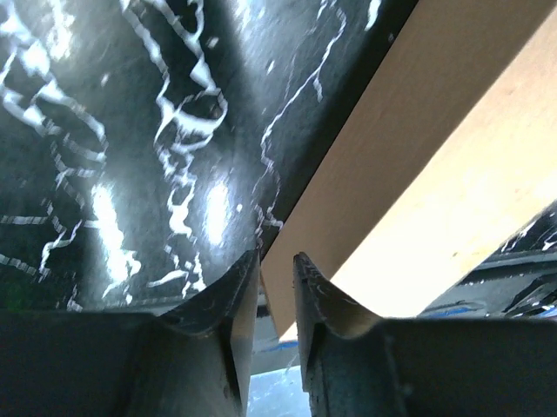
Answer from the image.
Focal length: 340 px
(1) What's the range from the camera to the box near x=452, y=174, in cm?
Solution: ~12.1 centimetres
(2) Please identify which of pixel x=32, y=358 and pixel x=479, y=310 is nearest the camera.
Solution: pixel x=32, y=358
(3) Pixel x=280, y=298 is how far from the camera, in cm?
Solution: ~19.3 centimetres
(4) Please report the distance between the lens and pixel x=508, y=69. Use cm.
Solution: ~9.3 centimetres
